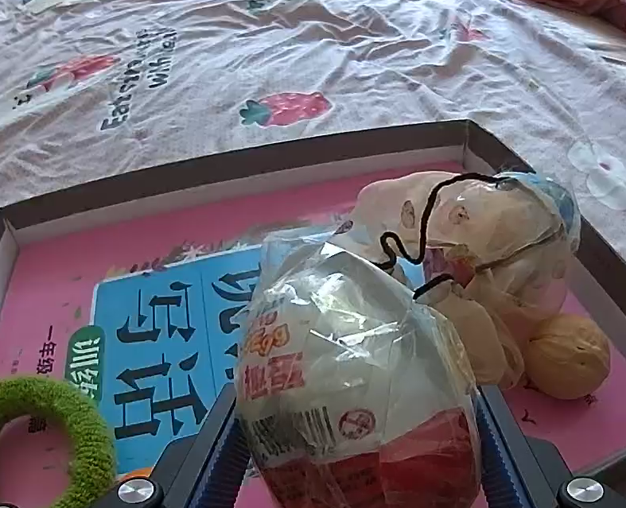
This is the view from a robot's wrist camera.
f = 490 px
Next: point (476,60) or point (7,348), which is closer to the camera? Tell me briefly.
Out of point (476,60) and point (7,348), closest to the camera is point (7,348).
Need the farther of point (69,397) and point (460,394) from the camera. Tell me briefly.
When point (69,397) and point (460,394) are compared by camera distance, the farther is point (69,397).
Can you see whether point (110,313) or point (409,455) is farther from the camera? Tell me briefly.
Comparing point (110,313) with point (409,455), the object at greater depth is point (110,313).
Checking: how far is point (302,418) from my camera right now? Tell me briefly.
From where the picture was taken, point (302,418) is about 8.5 centimetres away.
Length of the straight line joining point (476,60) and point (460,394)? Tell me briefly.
The distance of point (476,60) from point (460,394) is about 45.0 centimetres.
